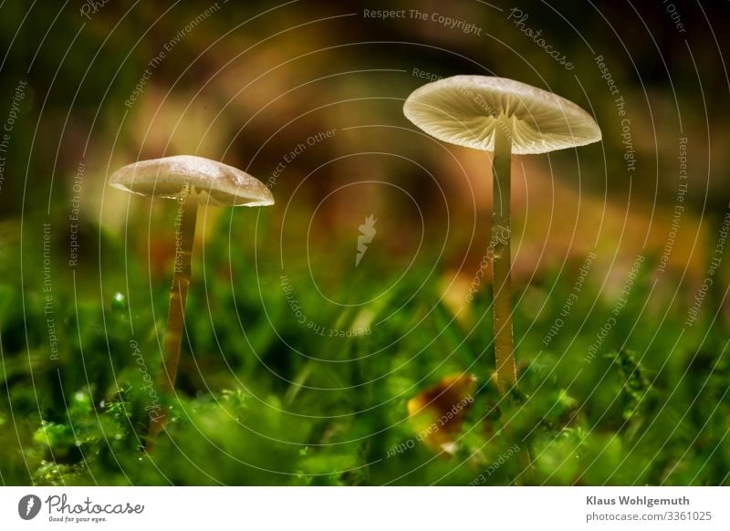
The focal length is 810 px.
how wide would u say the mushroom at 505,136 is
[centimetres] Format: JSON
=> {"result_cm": 3}
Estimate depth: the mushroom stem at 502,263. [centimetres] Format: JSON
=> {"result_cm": 12}
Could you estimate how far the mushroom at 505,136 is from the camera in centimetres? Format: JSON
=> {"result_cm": 13}
